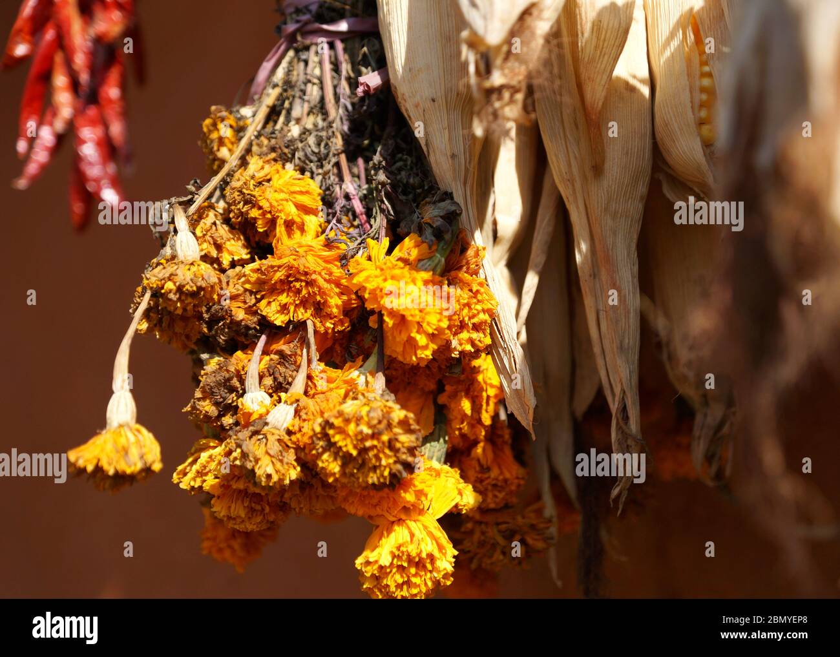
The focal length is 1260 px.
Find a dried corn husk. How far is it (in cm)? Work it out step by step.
Location: (553, 345)
Opposite edges: (548, 176), (576, 502)
Size in pixels = sqrt((576 - 548)**2 + (502 - 176)**2) = 327 px
Real size ~ 16.6 cm
Distance from the camera = focal length * real size / size in pixels = 1260 * 16.6 / 327 = 64.0 cm
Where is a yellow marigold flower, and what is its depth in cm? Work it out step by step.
Location: (412, 495)
Opposite edges: (338, 502), (471, 487)
Size in pixels = sqrt((471 - 338)**2 + (502 - 487)**2) = 134 px
Real size ~ 5.9 cm
Distance from the camera = focal length * real size / size in pixels = 1260 * 5.9 / 134 = 55.5 cm
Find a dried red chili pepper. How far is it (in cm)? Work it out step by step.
Location: (35, 88)
Opposite edges: (19, 156), (52, 22)
Size in pixels = sqrt((52 - 19)**2 + (156 - 22)**2) = 138 px
Real size ~ 6.8 cm
Distance from the camera = focal length * real size / size in pixels = 1260 * 6.8 / 138 = 62.1 cm
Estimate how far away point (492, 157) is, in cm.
60.3
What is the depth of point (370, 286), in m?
0.541
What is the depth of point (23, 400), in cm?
75.9
